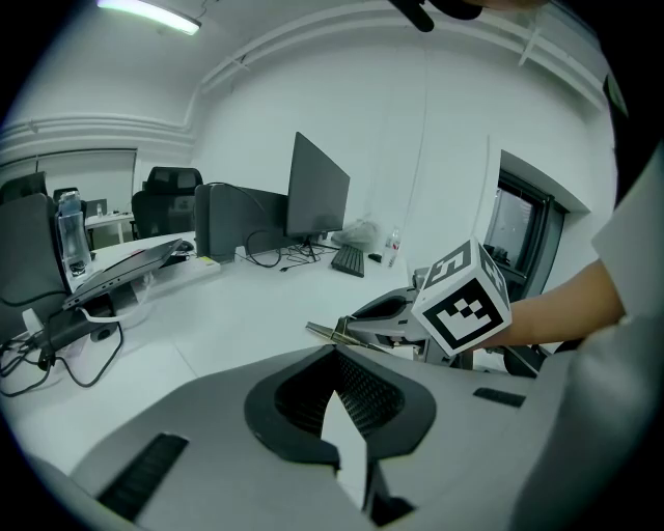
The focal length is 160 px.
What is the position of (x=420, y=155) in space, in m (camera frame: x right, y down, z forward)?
(0.656, -0.827, 0.921)

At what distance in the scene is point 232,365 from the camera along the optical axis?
7.15 inches

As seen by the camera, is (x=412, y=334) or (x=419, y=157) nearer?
(x=412, y=334)

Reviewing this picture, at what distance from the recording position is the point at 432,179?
3.074 feet

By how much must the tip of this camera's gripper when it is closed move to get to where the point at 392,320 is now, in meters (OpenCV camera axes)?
(0.063, 0.011, 0.061)

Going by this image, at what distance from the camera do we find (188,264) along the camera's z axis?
1.149 feet

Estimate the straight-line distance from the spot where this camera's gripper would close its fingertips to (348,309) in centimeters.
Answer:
28.6

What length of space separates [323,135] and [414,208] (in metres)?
1.033

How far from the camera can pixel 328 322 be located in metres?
0.328

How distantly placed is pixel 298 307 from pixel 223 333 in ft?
0.552

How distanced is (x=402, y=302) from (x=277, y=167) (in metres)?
1.772

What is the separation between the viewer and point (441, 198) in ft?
3.096

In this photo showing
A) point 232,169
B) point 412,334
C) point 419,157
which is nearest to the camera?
point 412,334

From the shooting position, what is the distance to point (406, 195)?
1.044 m

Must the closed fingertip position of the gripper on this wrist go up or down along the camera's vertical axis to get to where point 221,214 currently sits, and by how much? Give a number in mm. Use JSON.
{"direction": "up", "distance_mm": 210}

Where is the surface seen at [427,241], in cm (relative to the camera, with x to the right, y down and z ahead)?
(71.7, -19.0, 105.4)

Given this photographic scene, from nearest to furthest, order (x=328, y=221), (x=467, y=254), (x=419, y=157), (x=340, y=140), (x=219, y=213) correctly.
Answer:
(x=467, y=254) < (x=219, y=213) < (x=328, y=221) < (x=419, y=157) < (x=340, y=140)

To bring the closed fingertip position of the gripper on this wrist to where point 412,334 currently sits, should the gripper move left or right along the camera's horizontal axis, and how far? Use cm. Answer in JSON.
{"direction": "right", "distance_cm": 7.0}

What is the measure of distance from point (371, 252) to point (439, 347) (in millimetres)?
963

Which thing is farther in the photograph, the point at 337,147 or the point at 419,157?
the point at 337,147

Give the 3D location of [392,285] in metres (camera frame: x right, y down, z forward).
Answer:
(0.243, 0.077, 0.599)

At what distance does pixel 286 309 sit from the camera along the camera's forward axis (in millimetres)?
337

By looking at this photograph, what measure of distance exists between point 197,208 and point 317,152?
48.6 centimetres

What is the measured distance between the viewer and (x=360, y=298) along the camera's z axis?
45.7 centimetres

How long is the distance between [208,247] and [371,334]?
0.510 metres

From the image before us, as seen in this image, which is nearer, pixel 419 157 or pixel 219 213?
pixel 219 213

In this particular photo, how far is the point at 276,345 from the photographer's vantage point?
0.239 meters
